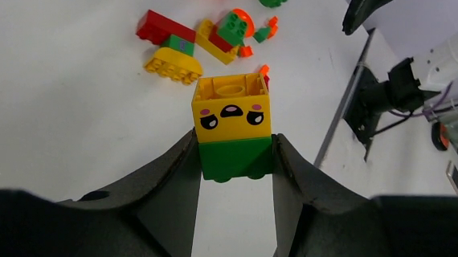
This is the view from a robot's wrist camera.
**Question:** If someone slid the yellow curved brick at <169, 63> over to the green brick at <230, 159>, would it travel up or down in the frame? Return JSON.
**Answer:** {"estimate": "down"}

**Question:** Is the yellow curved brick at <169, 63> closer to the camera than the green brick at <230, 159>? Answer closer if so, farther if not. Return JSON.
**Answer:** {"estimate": "farther"}

